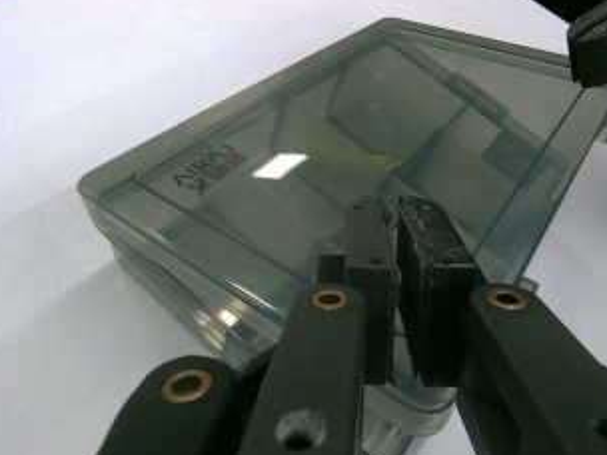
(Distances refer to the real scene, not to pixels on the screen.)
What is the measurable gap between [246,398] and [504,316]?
1.64 inches

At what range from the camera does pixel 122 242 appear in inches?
6.57

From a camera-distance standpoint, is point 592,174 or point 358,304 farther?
point 592,174

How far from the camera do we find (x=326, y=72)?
234 mm

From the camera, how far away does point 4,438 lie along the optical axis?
0.15 metres

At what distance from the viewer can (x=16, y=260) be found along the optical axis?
0.591 feet

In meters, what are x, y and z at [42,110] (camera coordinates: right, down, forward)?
(-0.125, -0.056, 0.221)

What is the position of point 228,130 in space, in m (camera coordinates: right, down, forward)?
(-0.033, -0.043, 0.199)

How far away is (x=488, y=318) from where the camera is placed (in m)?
0.07

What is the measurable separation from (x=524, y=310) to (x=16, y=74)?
0.843 ft

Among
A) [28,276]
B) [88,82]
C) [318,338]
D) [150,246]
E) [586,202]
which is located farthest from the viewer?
[586,202]

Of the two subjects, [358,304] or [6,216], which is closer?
[358,304]

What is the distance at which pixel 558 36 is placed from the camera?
388 mm

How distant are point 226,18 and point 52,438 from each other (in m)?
0.25

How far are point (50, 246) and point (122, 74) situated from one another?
4.28 inches

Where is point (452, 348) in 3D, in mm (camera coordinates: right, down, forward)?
(28, 23, 80)

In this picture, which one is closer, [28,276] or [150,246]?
[150,246]

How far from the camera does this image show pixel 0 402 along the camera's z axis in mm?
154

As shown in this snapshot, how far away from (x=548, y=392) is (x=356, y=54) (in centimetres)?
23.5

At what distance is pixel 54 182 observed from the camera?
0.20 meters

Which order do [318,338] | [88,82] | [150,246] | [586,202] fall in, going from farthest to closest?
[586,202] → [88,82] → [150,246] → [318,338]

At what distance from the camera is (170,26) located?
276 mm

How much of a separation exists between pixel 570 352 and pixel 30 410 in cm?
16.7
